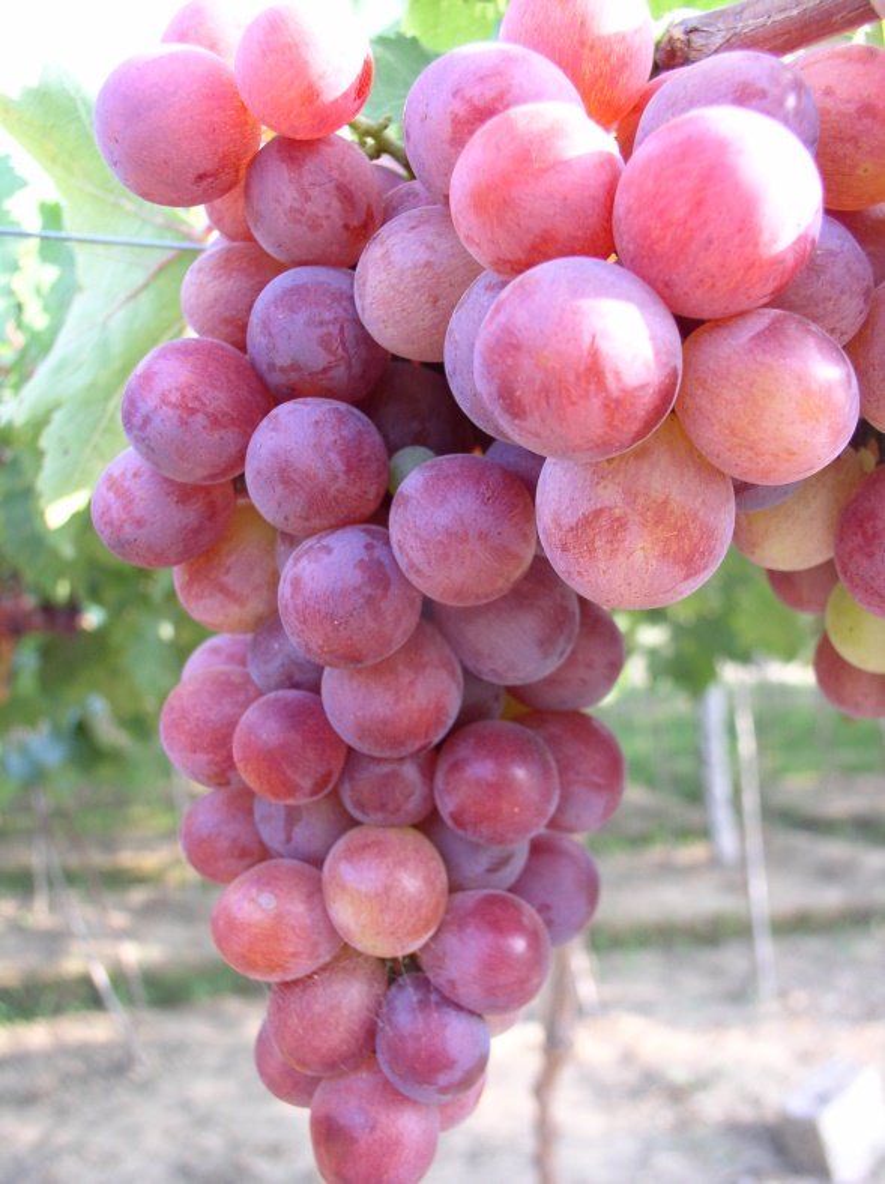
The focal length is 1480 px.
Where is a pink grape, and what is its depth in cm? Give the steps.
Position in the image: (717, 212)
Edges: (654, 287), (786, 131)
Size in the image = sqrt((786 - 654)**2 + (287 - 131)**2) = 204 px
Actual size ~ 2.5 cm
Distance from the camera = focal length * actual size / size in the image = 1480 * 2.5 / 204 = 18.1 cm
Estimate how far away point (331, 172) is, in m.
0.221
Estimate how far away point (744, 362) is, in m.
0.186
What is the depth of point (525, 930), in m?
0.237
